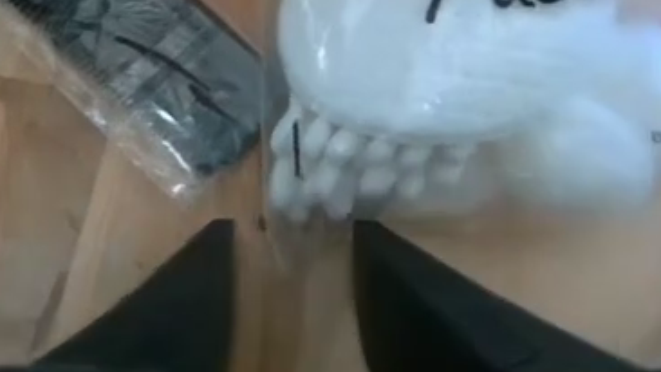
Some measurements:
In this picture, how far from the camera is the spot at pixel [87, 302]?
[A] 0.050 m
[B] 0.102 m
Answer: B
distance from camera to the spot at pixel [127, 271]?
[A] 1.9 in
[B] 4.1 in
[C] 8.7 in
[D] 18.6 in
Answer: B
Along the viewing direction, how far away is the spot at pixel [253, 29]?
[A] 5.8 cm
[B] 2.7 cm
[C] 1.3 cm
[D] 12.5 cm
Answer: D
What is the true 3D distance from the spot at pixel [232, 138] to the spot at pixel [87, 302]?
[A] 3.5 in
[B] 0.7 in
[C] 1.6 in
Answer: C
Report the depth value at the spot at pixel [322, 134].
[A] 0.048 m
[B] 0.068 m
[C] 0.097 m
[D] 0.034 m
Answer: C
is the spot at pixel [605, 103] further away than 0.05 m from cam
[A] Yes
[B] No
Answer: A
